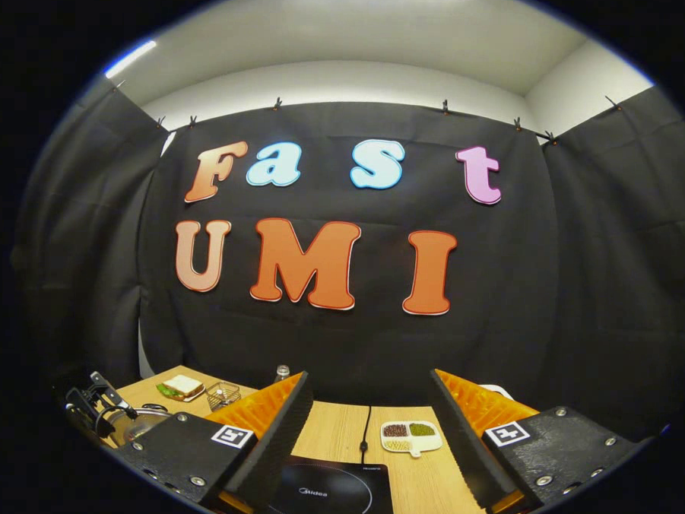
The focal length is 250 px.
pixel (x=502, y=223)–pixel (x=390, y=382) distance (mm): 646
pixel (x=321, y=351) distance from viewpoint (mm): 678
lens-to-pixel (x=275, y=373) distance (mm): 693
Distance (pixel (x=239, y=450), pixel (x=275, y=373)) (mm): 754
est. distance pixel (x=321, y=351) to pixel (x=240, y=222) (mm): 520
